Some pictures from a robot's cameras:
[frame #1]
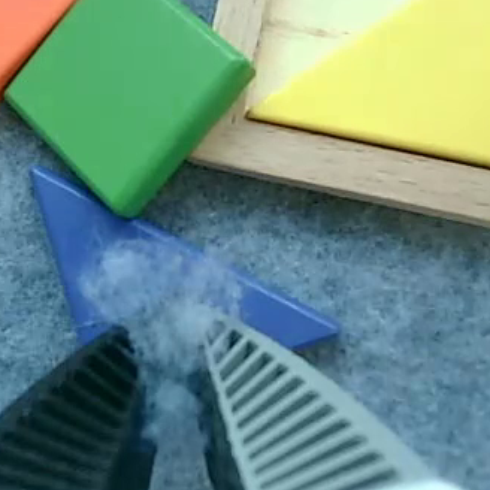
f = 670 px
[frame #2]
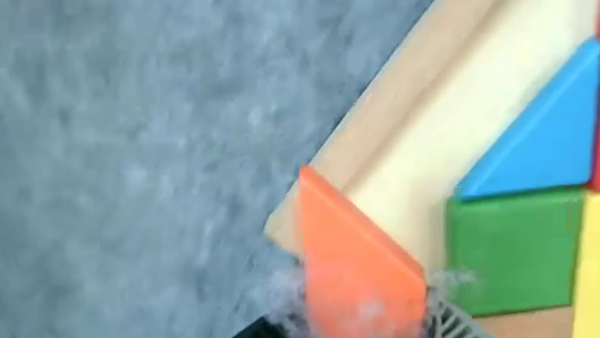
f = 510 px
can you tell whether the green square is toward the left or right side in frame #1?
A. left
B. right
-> A.
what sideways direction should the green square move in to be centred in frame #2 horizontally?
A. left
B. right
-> A.
